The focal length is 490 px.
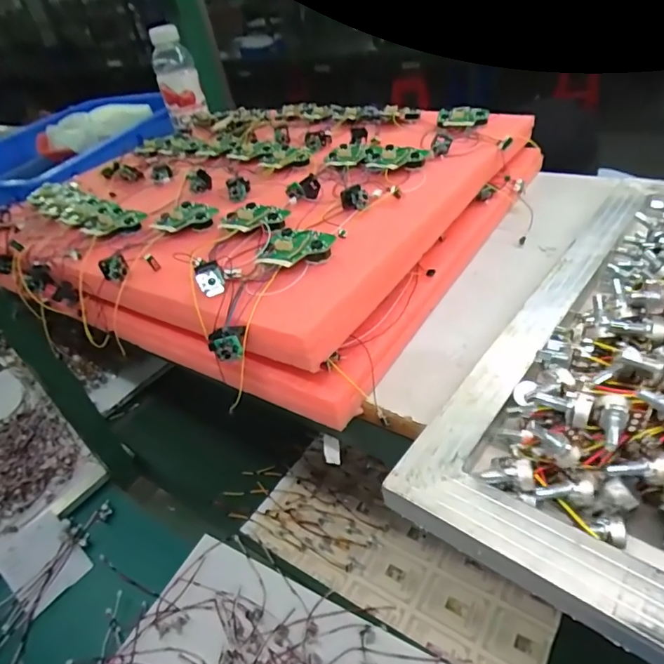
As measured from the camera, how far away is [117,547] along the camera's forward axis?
2.681 feet

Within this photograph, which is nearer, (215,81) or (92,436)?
(215,81)

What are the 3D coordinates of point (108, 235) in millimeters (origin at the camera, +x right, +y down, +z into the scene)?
(-207, -89, 452)

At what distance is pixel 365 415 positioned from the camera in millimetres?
337

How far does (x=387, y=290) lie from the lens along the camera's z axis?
36.3cm

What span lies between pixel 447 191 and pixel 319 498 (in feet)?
1.91

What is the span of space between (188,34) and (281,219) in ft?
1.63

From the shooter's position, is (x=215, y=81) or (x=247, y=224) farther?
(x=215, y=81)

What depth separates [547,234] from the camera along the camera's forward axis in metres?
0.47

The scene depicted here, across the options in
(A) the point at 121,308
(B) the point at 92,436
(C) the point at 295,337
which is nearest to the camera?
(C) the point at 295,337

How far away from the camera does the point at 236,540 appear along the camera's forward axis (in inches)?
31.05

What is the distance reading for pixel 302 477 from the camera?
868 millimetres

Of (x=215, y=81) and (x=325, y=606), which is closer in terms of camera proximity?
(x=325, y=606)

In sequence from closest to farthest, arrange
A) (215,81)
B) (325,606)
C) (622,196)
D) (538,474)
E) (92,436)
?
(538,474) → (622,196) → (325,606) → (215,81) → (92,436)

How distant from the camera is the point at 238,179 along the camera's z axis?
48.3 centimetres

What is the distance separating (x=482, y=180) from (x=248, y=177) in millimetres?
235

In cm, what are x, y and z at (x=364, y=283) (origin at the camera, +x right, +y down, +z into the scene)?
(2.3, -3.4, 34.1)

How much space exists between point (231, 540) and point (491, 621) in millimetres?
401

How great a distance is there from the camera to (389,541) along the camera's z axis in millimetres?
756

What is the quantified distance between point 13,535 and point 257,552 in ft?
1.44

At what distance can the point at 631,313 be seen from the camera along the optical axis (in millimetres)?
272

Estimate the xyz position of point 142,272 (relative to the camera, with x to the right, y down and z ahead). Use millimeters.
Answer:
(-154, -48, 397)

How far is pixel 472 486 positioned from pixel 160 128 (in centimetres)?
78.2
